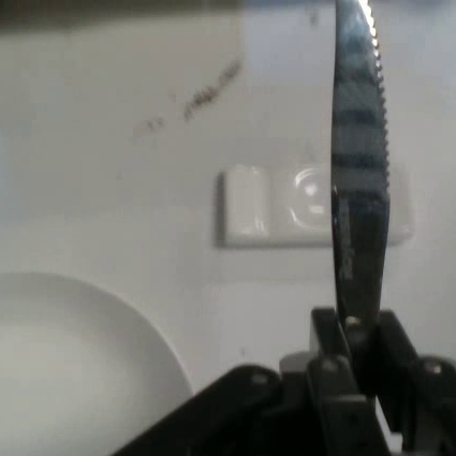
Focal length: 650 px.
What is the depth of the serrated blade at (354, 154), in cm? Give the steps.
Real size ≈ 1.4 cm
Edge pixels: (332, 154), (386, 154)
Size in pixels = 386 − 332 = 54 px
Depth = focal length × real size ÷ size in pixels = 650 × 1.4 ÷ 54 = 16.9 cm
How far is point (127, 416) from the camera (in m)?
0.34
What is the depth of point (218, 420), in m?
0.12
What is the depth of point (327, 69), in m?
0.38
